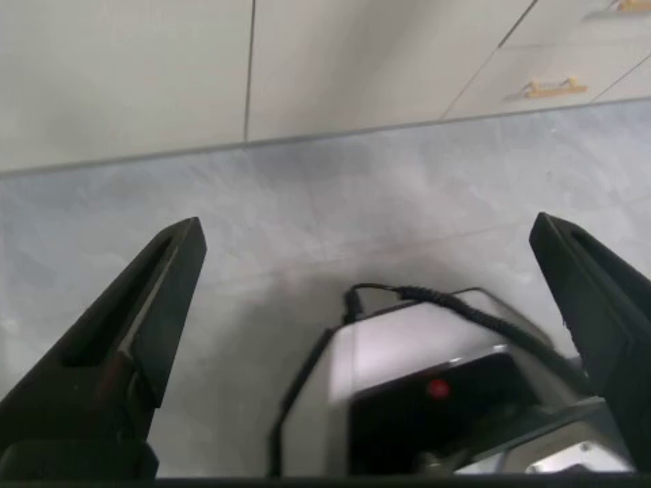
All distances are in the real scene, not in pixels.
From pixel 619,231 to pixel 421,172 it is 0.52 m.
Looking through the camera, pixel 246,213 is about 0.87 m away.
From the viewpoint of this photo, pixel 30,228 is 0.77 m away.
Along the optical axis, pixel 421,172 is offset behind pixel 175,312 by 0.85 m.
